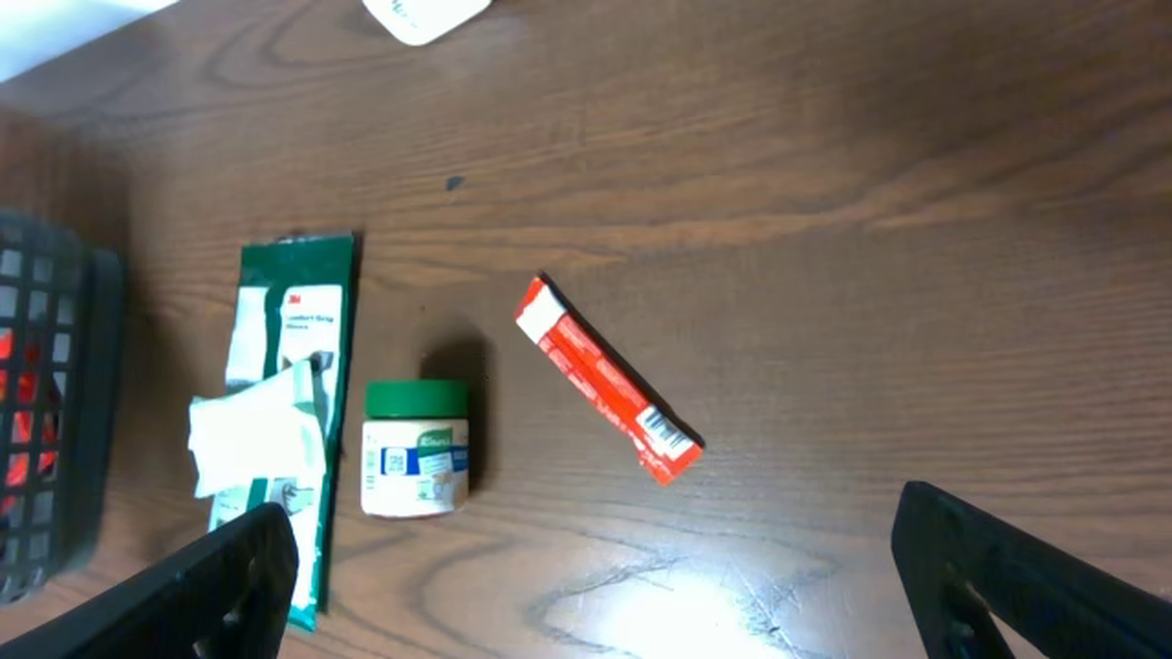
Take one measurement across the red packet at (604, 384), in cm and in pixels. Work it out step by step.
Actual size ≈ 15.1 cm
Edge pixels: (524, 299), (683, 468)
Size in the image = sqrt((683 - 524)^2 + (468 - 299)^2) = 232 px
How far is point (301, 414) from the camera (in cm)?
44.6
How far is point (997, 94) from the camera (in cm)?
30.6
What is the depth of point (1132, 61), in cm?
28.4
